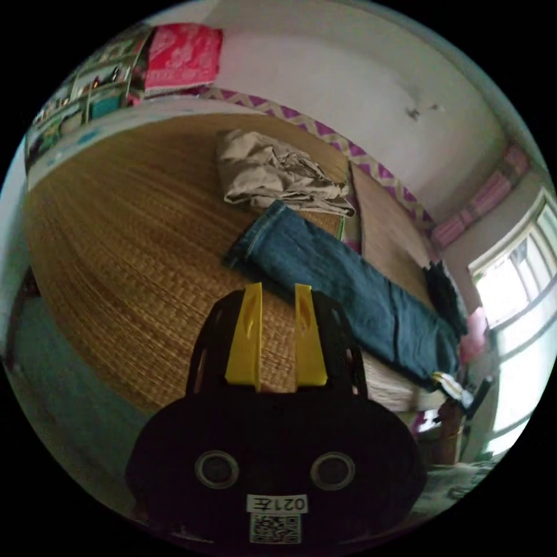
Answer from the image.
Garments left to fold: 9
**How far from the spot at pixel (350, 181) is the crumpled beige garment at (272, 171), in centimetres? Reply in plain English.**
91.4 centimeters or so.

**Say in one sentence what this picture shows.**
A gripper with yellow fingers is in front of a bed covered with a woven mat, on which lie a pair of folded jeans and a crumpled beige garment.

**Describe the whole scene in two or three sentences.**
A fisheye view shows a bedroom with a large bed covered by a woven straw-like mat, with blue denim and a rumpled beige garment lying on it. A bright window is on the right, and shelves with assorted items and a red patterned cloth are at the upper left. A black gripper with two yellow fingers fills the bottom of the view.

**From the camera, how far is the crumpled beige garment at (272, 171), in centimetres? Reply in plain English.**
Roughly 33.7 centimeters from the viewpoint.

**Compare the spot at pixel (278, 348) with the spot at pixel (394, 205): which one is closer to the camera? Reply in plain English.**
The spot at pixel (278, 348) is nearer.

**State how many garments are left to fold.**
9 garments

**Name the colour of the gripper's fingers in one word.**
Yellow

